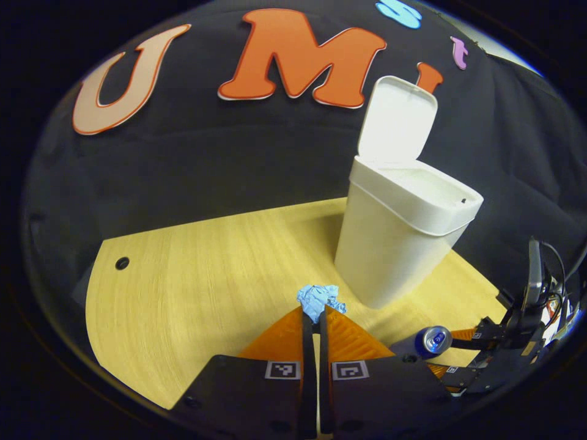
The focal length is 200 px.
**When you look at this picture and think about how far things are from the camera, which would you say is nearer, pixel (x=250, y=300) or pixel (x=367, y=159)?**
Pixel (x=367, y=159).

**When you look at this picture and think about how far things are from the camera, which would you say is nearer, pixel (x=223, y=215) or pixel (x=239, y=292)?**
Pixel (x=239, y=292).

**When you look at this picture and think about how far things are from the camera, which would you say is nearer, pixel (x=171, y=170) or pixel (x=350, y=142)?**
Pixel (x=171, y=170).

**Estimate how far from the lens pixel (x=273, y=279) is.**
421 millimeters.

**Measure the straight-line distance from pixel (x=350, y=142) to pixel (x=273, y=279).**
439 millimeters.

